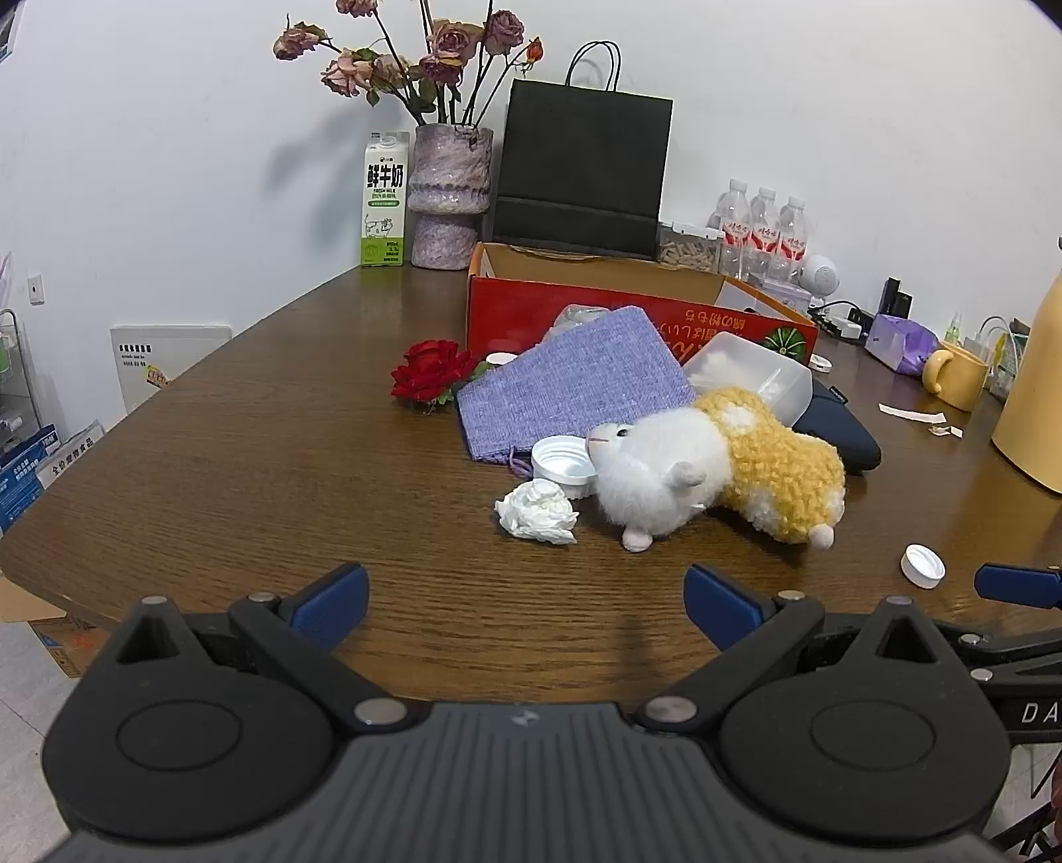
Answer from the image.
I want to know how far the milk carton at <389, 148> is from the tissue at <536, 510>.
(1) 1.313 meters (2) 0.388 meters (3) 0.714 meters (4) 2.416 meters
3
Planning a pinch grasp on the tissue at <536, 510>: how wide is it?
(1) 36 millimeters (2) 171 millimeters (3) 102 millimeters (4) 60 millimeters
1
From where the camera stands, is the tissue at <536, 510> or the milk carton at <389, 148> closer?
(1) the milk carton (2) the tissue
2
